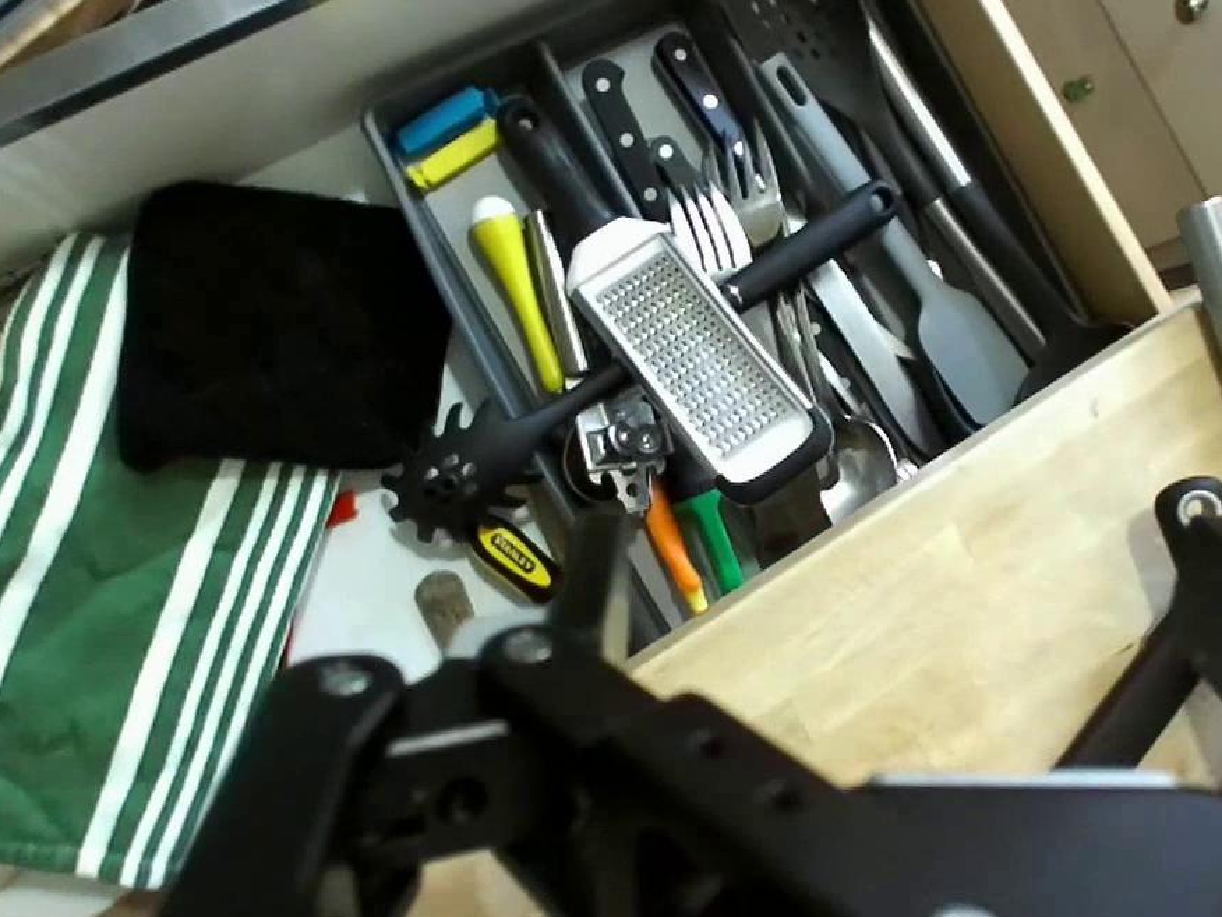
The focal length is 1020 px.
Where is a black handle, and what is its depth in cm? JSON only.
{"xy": [526, 130], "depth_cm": 57.1}
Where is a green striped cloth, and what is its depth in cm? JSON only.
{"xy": [62, 670], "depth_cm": 48.3}
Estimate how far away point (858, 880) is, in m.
0.073
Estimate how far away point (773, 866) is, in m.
0.076
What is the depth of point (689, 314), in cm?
56.3
